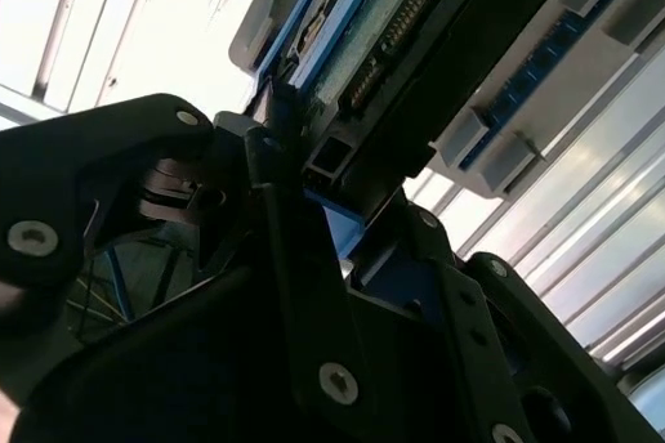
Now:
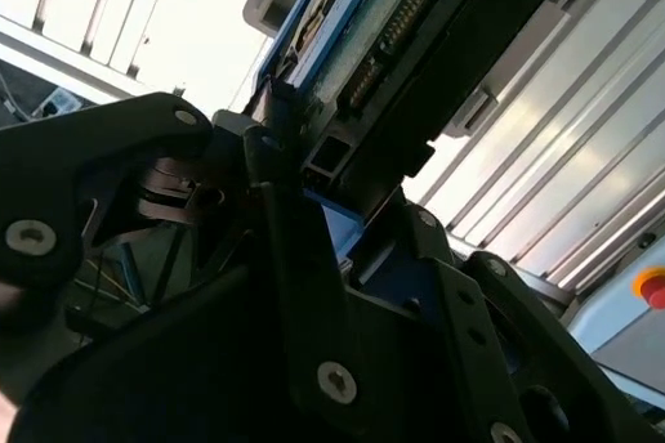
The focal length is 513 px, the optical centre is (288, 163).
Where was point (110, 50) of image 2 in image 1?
[68, 95]
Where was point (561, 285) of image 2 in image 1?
[607, 358]
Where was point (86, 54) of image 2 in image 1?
[40, 99]
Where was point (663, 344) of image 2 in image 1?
out of view
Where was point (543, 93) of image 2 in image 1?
[599, 145]
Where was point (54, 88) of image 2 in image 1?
hidden
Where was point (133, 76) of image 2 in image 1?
hidden
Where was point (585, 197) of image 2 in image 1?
[642, 263]
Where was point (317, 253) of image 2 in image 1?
on the gripper
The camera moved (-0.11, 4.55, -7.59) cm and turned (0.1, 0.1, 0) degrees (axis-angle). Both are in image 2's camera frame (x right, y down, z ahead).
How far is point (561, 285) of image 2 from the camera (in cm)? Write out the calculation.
In image 1: (607, 358)
Lens distortion: small
Corrected for the turn = (607, 358) rotated by (-0.1, -0.1, 0) degrees = (606, 359)
Shift in y = 359 − 285 = 74 px
Pixels from centre = 359 − 163 = 196 px
Depth = (focal length × move down − pixels from centre × move ahead) / shift = (513 × 4.55 − 196 × (-7.59)) / 74 = (2334.15 − (-1487.64)) / 74 = 3821.79 / 74 = 51.6 cm
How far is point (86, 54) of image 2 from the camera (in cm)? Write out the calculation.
In image 1: (40, 99)
Lens distortion: small
Corrected for the turn = (40, 99) rotated by (-0.1, -0.1, 0) degrees = (39, 100)
Shift in x = 39 − 86 = -47 px
Pixels from centre = 39 − 288 = -249 px
Depth = (focal length × move right − pixels from centre × move ahead) / shift = (513 × (-0.11) − (-249) × (-7.59)) / (-47) = (-56.43 − 1889.91) / (-47) = -1946.34 / (-47) = 41.4 cm
